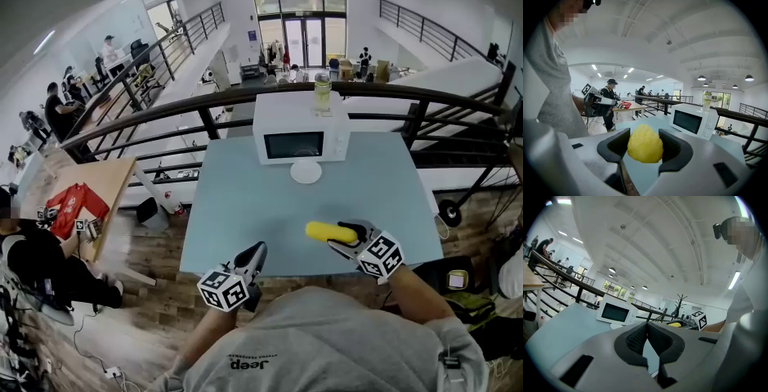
[INFO] estimated depth of the surface at 643,52: 2.15m
[INFO] the surface at 610,118 depth from viewpoint: 1.40m
[INFO] range to the surface at 661,68: 2.84m
[INFO] distance from camera to the surface at 684,64: 3.51m
[INFO] camera proximity the surface at 676,102 vs the surface at 695,72: the surface at 676,102
[INFO] the surface at 688,71 depth value: 4.21m
[INFO] est. distance the surface at 661,68 to the surface at 684,64: 2.44m
